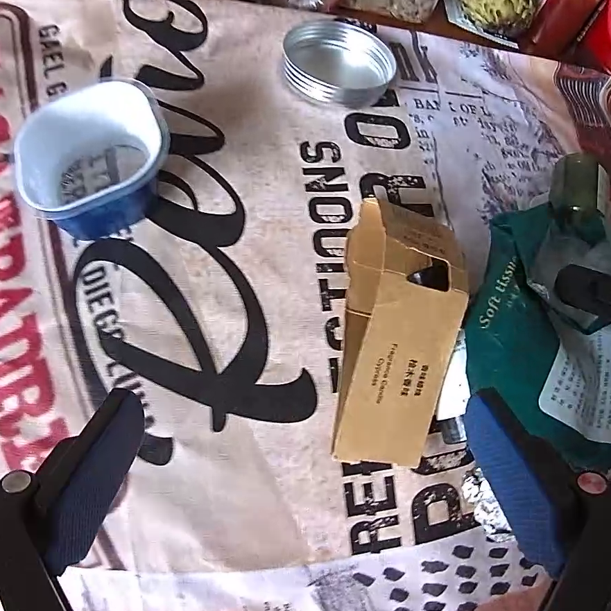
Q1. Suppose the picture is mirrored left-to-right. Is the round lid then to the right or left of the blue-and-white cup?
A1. Left

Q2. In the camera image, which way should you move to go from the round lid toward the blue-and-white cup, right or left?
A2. Left

